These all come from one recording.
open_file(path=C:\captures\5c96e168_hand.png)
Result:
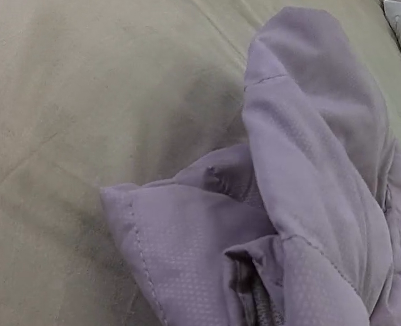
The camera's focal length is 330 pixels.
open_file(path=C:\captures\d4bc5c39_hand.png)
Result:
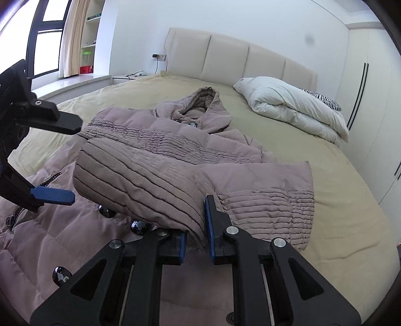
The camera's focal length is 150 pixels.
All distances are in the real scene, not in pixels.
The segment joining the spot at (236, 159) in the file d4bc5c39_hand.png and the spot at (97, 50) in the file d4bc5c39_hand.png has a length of 226.0 centimeters.
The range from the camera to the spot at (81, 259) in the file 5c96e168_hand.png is 10.6 centimeters.
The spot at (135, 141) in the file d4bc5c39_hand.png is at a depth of 29.6 centimeters.
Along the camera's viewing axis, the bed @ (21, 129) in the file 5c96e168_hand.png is 11.3 centimeters out.
